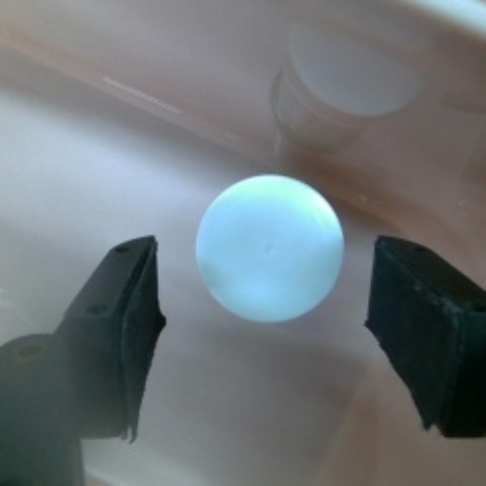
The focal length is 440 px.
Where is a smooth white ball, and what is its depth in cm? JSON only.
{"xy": [270, 233], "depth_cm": 12.1}
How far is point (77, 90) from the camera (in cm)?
17.3
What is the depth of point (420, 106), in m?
0.166
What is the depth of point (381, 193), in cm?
17.0
